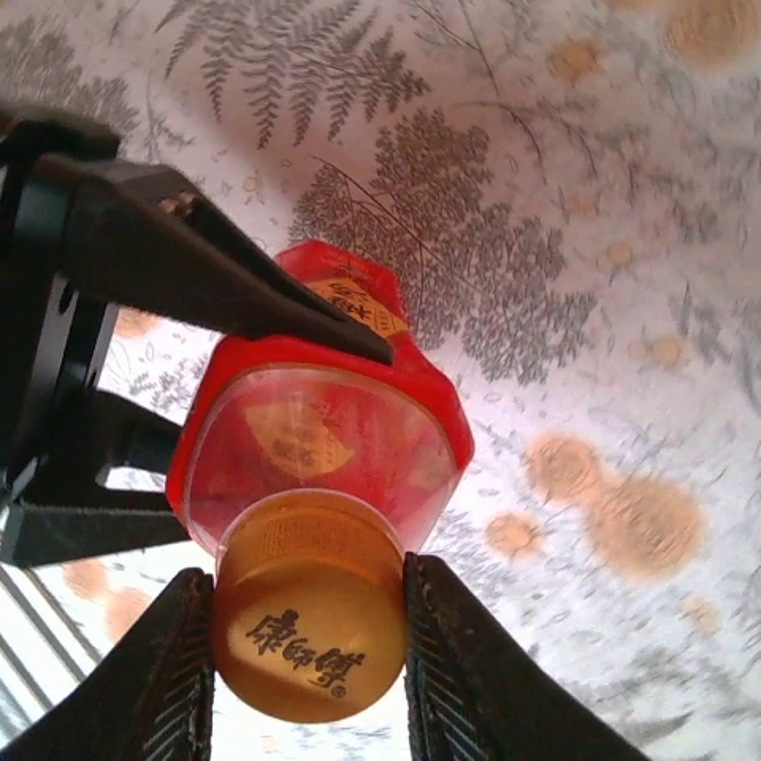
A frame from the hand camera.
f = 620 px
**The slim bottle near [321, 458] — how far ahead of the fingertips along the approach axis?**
About 3.2 cm.

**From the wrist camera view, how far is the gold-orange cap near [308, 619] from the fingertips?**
The fingertips are 1.3 cm from the gold-orange cap near [308, 619].

